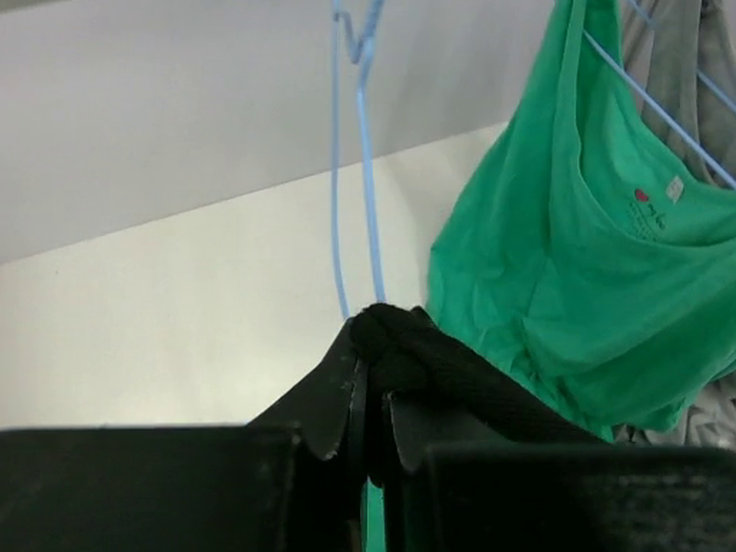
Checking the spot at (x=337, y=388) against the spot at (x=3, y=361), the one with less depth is the spot at (x=337, y=388).
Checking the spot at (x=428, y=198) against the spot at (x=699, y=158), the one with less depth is the spot at (x=699, y=158).
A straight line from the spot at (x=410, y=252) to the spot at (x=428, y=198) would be 9.3cm long.
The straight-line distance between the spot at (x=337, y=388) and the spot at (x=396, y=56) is 62.7cm.
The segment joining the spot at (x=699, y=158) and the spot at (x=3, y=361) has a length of 72.5cm.
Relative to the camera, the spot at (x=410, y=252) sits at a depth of 70.4cm.
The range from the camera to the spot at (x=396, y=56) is 65.6cm.
